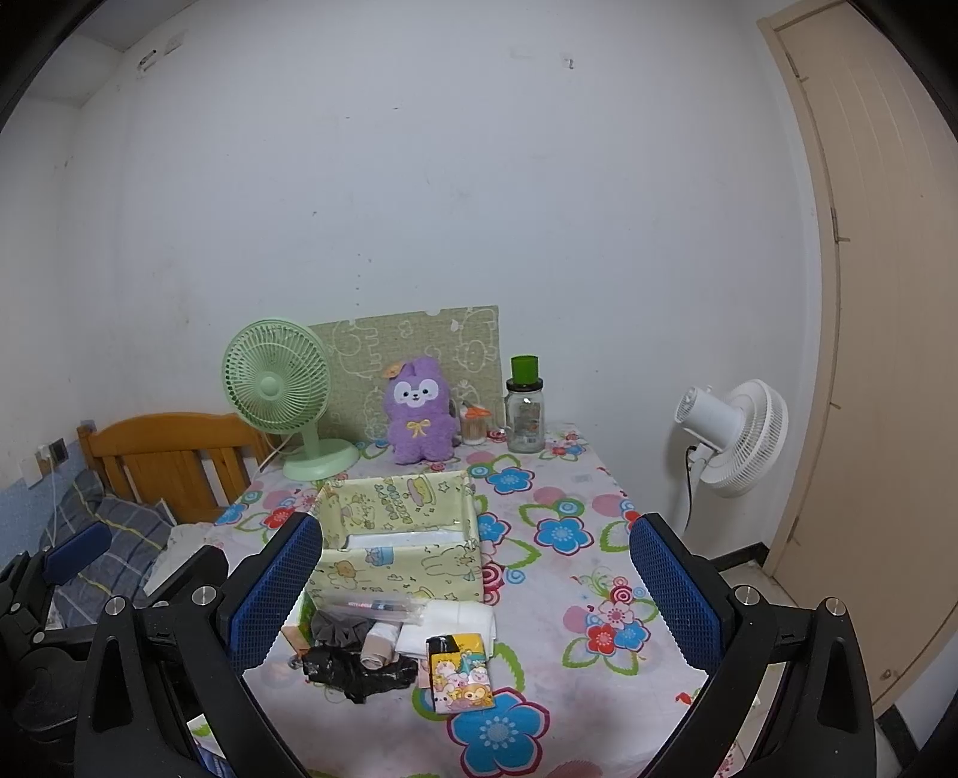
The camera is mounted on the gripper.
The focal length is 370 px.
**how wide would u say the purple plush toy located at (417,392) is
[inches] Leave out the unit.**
5

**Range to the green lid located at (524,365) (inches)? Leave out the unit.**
27

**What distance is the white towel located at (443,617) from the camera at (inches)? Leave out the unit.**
13

